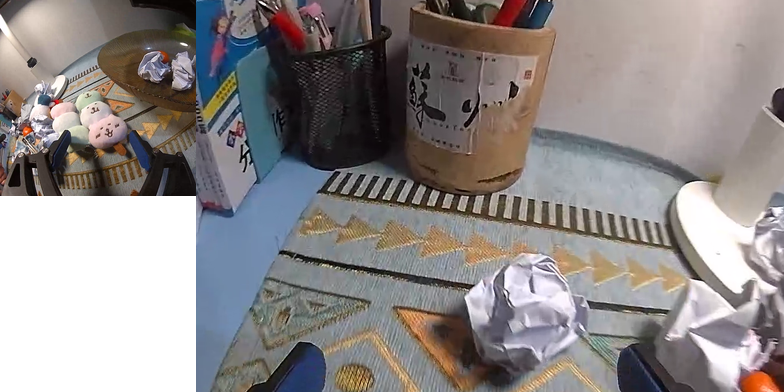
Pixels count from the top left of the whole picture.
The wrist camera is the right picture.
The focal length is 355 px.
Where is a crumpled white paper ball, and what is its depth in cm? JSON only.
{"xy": [524, 313], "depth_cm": 13.8}
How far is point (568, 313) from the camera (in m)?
0.142
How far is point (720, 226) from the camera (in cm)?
23.9
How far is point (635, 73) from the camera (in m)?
0.252
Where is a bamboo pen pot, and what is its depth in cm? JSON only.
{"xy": [473, 101], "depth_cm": 20.0}
